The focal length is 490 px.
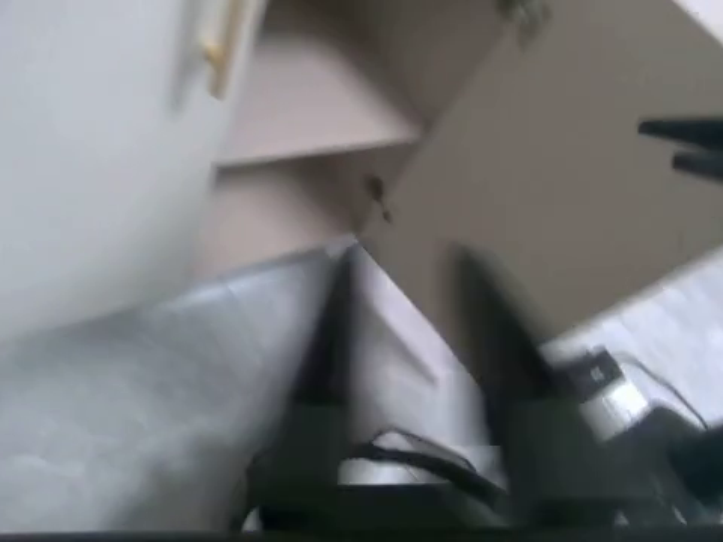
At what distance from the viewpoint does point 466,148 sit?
2.489 feet

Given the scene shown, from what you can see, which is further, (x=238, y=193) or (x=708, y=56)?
(x=238, y=193)

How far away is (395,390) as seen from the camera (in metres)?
1.002

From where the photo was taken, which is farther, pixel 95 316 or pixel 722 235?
pixel 95 316

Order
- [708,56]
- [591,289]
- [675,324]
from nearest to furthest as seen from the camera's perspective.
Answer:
[708,56] < [591,289] < [675,324]

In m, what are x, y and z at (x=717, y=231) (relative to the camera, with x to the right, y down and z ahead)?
(0.410, -0.046, 0.545)

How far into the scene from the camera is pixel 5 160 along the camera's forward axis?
0.421 m

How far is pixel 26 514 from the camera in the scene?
0.644 meters

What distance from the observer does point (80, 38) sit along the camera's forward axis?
363 millimetres

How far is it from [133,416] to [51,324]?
7.46 inches

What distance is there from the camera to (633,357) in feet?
4.715

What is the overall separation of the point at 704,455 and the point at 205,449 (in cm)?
70.1

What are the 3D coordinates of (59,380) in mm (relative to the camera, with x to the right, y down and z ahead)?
(-462, 167, 744)

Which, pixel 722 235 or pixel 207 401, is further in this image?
pixel 207 401

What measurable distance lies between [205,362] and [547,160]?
648 millimetres

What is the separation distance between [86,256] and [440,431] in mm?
740

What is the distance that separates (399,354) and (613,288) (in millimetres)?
491

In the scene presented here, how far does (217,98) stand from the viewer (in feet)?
1.517

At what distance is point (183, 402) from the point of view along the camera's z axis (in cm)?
81.3

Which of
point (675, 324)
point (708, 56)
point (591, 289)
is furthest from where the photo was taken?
point (675, 324)

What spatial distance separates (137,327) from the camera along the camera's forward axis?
32.88 inches

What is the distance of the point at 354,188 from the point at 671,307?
1.321 metres

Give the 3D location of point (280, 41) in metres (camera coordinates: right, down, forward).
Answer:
(-0.130, -0.370, 0.787)
